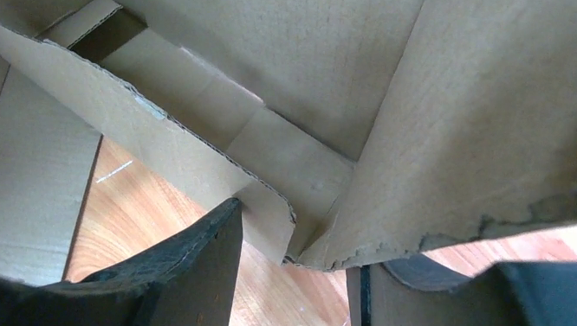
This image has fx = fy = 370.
Can you tell me whether the point at (175, 71) or the point at (310, 243) is closer to the camera? Answer: point at (310, 243)
Can you tell me whether the point at (317, 159) or the point at (120, 278) is closer to the camera? Answer: point at (120, 278)
Can you tell me whether the point at (147, 231) or the point at (545, 101) is closer to the camera? Answer: point at (545, 101)
Please tell me the depth of the point at (201, 148) as seen from the camera. (Unit: cm) Number only. Answer: 13.2
